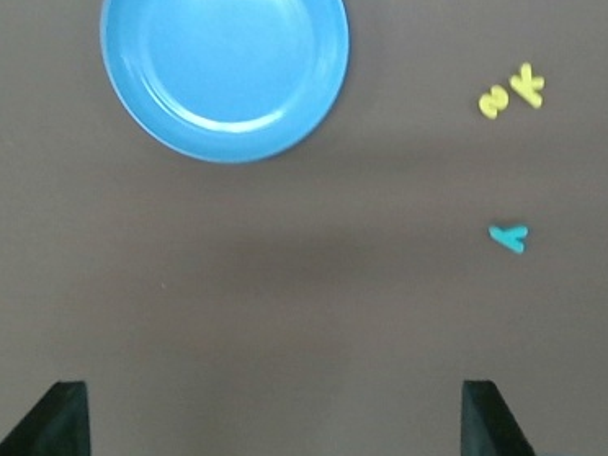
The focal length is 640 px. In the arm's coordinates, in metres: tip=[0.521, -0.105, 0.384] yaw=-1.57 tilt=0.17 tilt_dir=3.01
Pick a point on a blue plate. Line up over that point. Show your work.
Blue plate: pixel (223, 13)
Spot straight below the gripper: (314, 119)
Offset right in the picture ≈ -0.074 m
Offset up in the picture ≈ 0.084 m
Picture right, in the arm's axes = (cos(yaw), sin(yaw)) = (cos(-1.57), sin(-1.57)) = (0.001, -1.000)
Picture up, in the arm's axes = (-sin(yaw), cos(yaw)) = (1.000, 0.001)
Move = offset right * picture right + offset up * picture up = -0.074 * (0.001, -1.000) + 0.084 * (1.000, 0.001) = (0.084, 0.074) m
Goal = tip + move = (0.521, -0.105) + (0.084, 0.074) = (0.605, -0.031) m
Distance to move = sqrt(0.084^2 + 0.074^2) = 0.112 m
Already lined up (within 0.02 m)? 0.112 >= 0.02, so no
